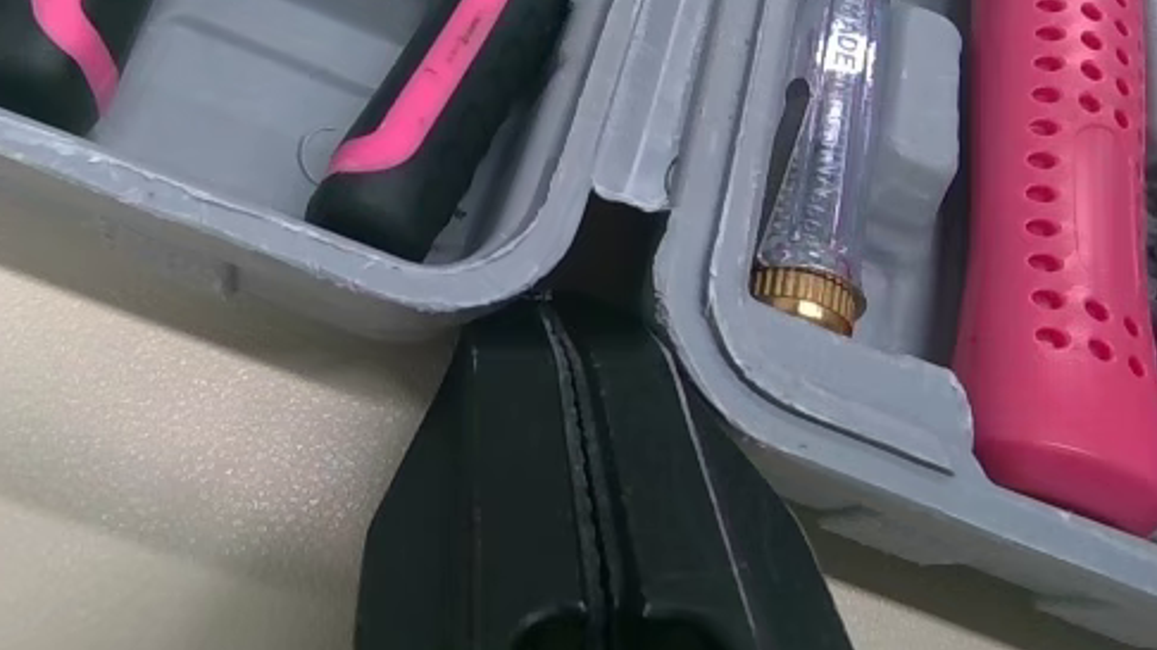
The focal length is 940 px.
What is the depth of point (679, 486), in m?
0.063
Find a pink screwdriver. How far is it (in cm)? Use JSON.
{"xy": [1058, 370], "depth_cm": 8.6}
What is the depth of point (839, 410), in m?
0.076
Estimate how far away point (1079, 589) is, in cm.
8.3
